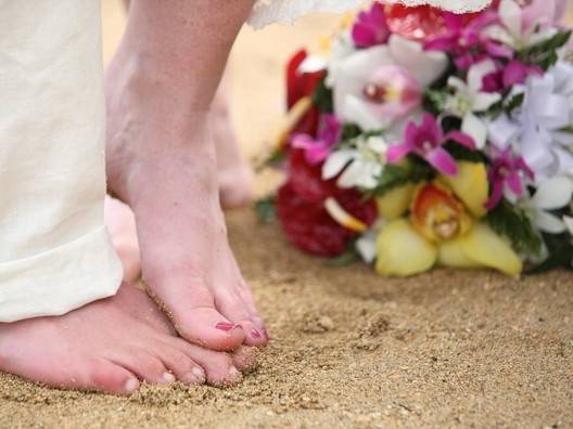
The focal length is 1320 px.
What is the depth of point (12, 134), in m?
0.781
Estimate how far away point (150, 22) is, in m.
0.916
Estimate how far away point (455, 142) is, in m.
1.003
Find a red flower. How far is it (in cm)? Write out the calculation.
Pixel: (319, 221)
Endpoints: (279, 219), (373, 221)
Size in pixels = √((373 - 279)² + (221 - 219)²) = 94 px
Real size ≈ 7.7 cm
Distance from the camera = focal length × real size / size in pixels = 1320 × 7.7 / 94 = 108.1 cm
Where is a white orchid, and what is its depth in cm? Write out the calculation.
Pixel: (384, 82)
Endpoints: (335, 109), (442, 52)
Size in pixels = √((442 - 335)² + (109 - 52)²) = 121 px
Real size ≈ 9.3 cm
Distance from the camera = focal length × real size / size in pixels = 1320 × 9.3 / 121 = 101.5 cm
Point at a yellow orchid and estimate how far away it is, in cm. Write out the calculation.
Pixel: (441, 226)
Endpoints: (380, 231), (501, 237)
Size in pixels = √((501 - 380)² + (237 - 231)²) = 121 px
Real size ≈ 9.3 cm
Distance from the camera = focal length × real size / size in pixels = 1320 × 9.3 / 121 = 101.5 cm
